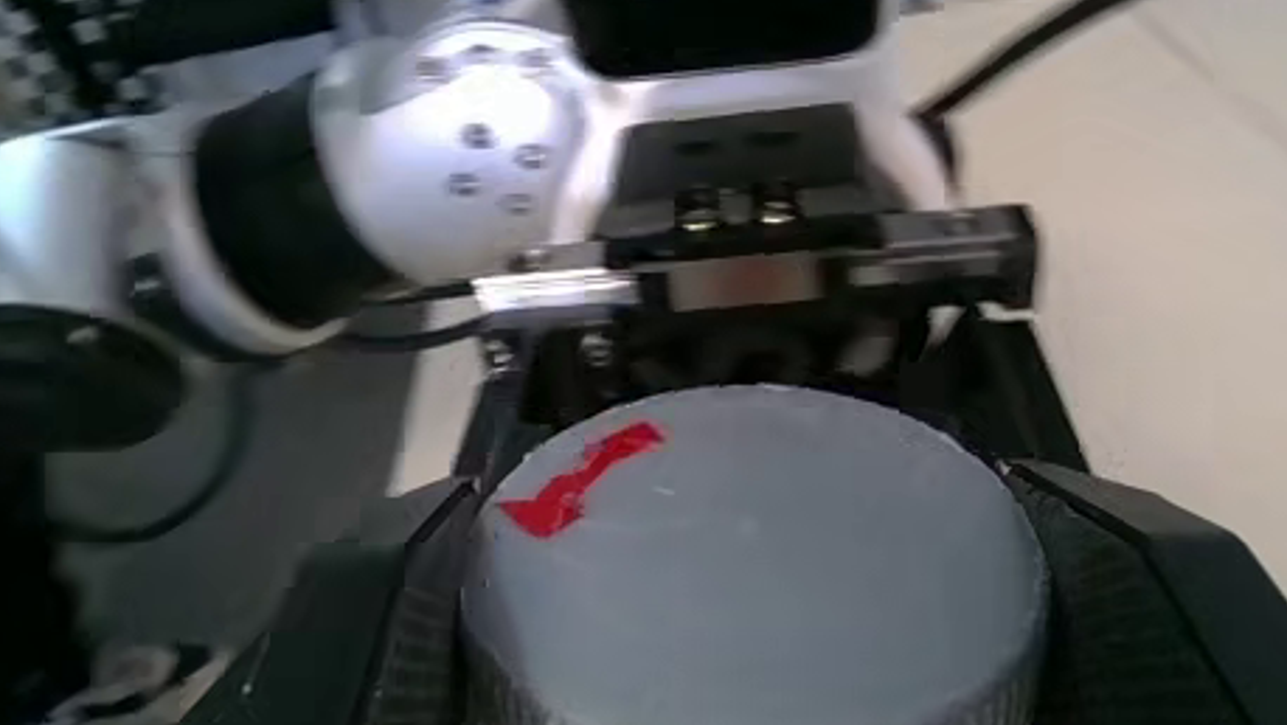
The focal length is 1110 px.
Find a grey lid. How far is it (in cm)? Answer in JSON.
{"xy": [771, 647], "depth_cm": 8.0}
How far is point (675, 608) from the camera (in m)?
0.083
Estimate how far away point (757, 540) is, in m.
0.088
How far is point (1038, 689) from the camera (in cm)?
8.9
